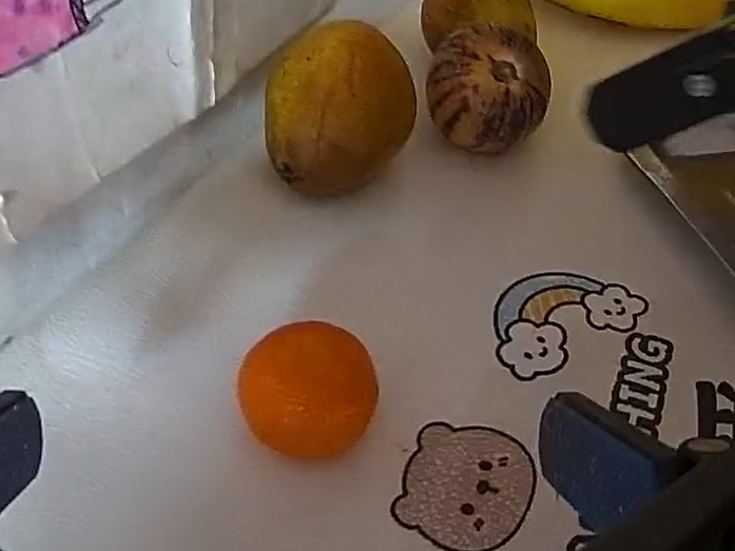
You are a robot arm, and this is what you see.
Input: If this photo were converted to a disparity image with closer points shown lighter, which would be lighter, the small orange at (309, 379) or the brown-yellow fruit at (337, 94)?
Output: the small orange
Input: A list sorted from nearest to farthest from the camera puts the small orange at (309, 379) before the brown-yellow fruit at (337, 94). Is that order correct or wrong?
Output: correct
